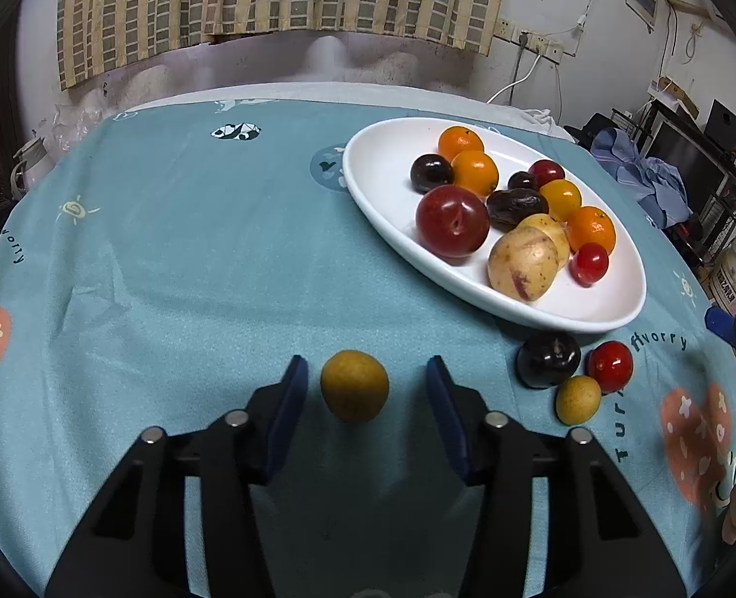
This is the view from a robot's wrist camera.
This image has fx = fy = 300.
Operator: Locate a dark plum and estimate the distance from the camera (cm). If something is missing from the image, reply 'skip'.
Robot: (x=548, y=360), 11.6 cm
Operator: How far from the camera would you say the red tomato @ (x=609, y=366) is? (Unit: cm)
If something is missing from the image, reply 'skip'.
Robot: Its depth is about 12.2 cm.
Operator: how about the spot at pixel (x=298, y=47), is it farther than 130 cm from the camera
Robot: no
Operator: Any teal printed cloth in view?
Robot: yes
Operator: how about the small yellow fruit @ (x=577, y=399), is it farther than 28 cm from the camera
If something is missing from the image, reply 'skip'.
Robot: no
